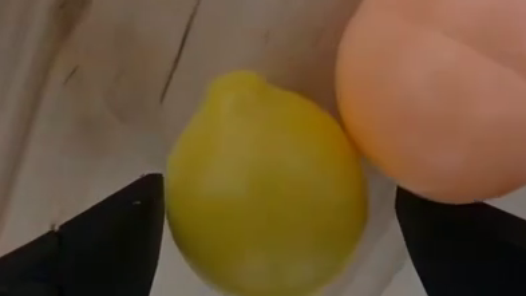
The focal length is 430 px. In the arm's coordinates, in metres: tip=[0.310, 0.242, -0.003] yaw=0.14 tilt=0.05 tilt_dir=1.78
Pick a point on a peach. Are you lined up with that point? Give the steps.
Peach: pixel (489, 58)
Where the gripper would land: (284, 197)
Offset right in the picture ≈ 0.028 m
Offset up in the picture ≈ 0.040 m
Picture right, in the arm's axes = (cos(yaw), sin(yaw)) = (cos(0.14), sin(0.14)) = (0.990, 0.140)
Picture up, in the arm's axes = (-sin(yaw), cos(yaw)) = (-0.140, 0.990)
Move = offset right · picture right + offset up · picture up = 0.028 · (0.990, 0.140) + 0.040 · (-0.140, 0.990) = (0.022, 0.044) m
Goal = tip + move = (0.310, 0.242) + (0.022, 0.044) = (0.332, 0.286) m
Length of the move = √(0.022² + 0.044²) = 0.049 m
Lined up (within 0.02 m)? 0.049 ≥ 0.02, so no
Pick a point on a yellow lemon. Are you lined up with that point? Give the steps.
Yellow lemon: pixel (264, 186)
Where the gripper would land: (284, 197)
Offset right in the picture ≈ -0.005 m
Offset up in the picture ≈ 0.012 m
Picture right, in the arm's axes = (cos(yaw), sin(yaw)) = (cos(0.14), sin(0.14)) = (0.990, 0.140)
Picture up, in the arm's axes = (-sin(yaw), cos(yaw)) = (-0.140, 0.990)
Move = offset right · picture right + offset up · picture up = -0.005 · (0.990, 0.140) + 0.012 · (-0.140, 0.990) = (-0.007, 0.011) m
Goal = tip + move = (0.310, 0.242) + (-0.007, 0.011) = (0.303, 0.253) m
Length of the move = √((-0.007)² + 0.011²) = 0.013 m
Lined up (within 0.02 m)? 0.013 < 0.02, so yes
